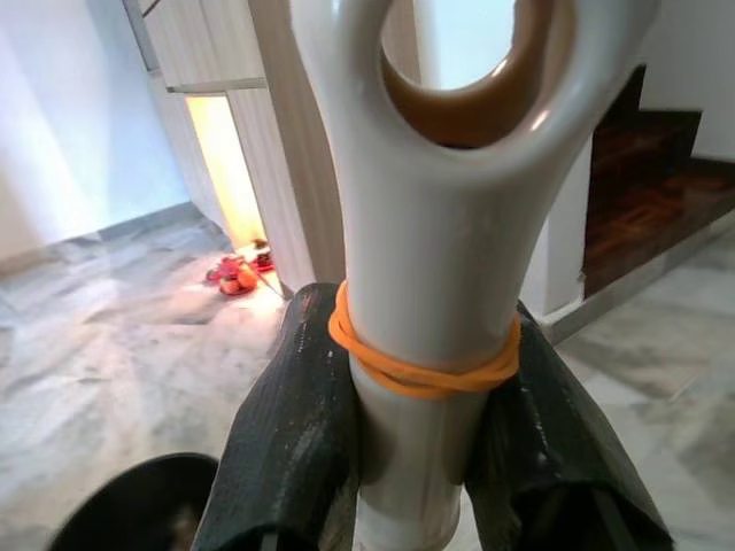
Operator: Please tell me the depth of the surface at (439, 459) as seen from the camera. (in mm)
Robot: Estimated at 68 mm.
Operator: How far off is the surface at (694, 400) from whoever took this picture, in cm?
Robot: 100.6 cm.
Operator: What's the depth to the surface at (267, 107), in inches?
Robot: Around 44.2 in.
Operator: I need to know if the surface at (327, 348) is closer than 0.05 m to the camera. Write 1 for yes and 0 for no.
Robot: 0
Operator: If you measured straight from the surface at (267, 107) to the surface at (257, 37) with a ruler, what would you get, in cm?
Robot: Around 15.5 cm, point to point.
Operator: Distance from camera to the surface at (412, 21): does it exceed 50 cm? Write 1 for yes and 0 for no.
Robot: 1
